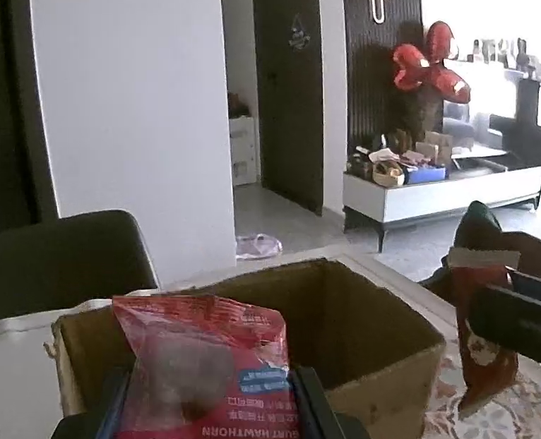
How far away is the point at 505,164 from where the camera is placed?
10.224 feet

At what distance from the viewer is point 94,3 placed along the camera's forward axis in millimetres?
1110

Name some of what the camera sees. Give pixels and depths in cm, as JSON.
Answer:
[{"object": "red hawthorn snack packet", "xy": [207, 437], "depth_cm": 8.9}, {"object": "open cardboard box", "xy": [362, 353], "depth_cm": 34.3}]

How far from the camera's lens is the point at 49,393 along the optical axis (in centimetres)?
40.3

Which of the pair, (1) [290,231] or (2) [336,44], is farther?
(1) [290,231]

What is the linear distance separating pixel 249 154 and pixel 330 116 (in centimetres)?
110.4

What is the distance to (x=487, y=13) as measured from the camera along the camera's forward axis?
2.92 meters

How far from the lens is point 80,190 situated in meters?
1.26

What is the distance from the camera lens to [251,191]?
3688mm

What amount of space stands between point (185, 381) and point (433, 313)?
52.6cm

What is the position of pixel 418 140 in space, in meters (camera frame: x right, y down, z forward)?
(0.989, -0.538, 2.752)

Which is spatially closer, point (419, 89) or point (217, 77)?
point (217, 77)

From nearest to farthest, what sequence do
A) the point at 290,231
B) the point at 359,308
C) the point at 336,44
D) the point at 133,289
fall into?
the point at 359,308
the point at 133,289
the point at 336,44
the point at 290,231

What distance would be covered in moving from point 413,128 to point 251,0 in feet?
5.63

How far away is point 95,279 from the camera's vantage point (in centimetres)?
62.1

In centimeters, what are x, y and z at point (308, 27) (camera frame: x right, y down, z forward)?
(29.7, -132.8, 280.6)

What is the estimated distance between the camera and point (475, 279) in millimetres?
147

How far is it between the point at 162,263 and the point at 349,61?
5.667 feet
